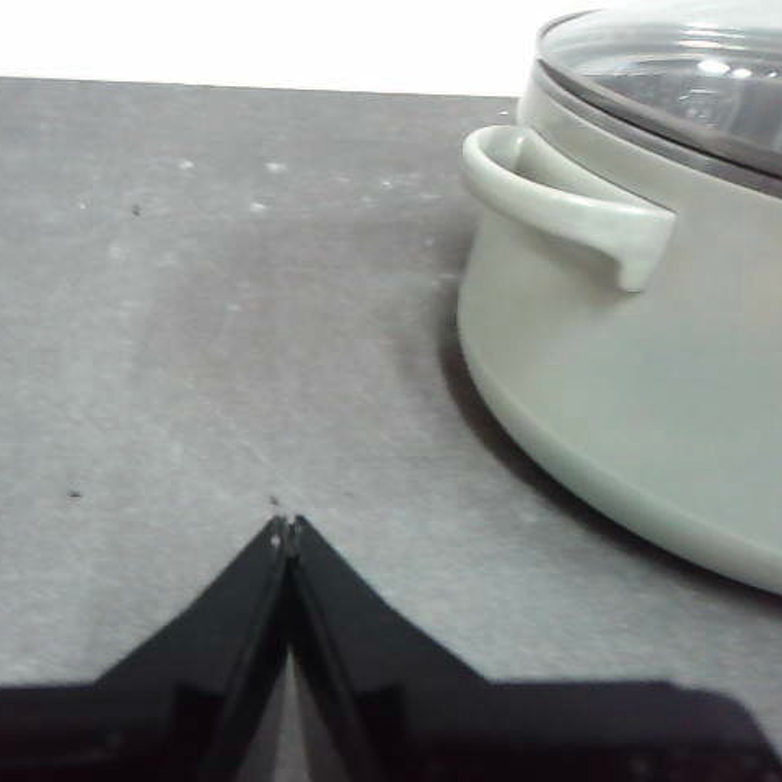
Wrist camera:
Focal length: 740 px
Q: Is the lid seen at x=693, y=72 farther right than the robot hand?
Options: No | Yes
A: Yes
Q: Look at the pot seen at x=628, y=310. Is the lid seen at x=693, y=72 closer to the camera than that, or farther?
Options: farther | closer
A: farther
Q: Name the horizontal side of the gripper, as seen in the picture, where the pot seen at x=628, y=310 is.
Options: right | left
A: right
Q: If the lid seen at x=693, y=72 were slid to the pot seen at x=628, y=310, which way would it move in the image, down or up?
Options: down | up
A: down
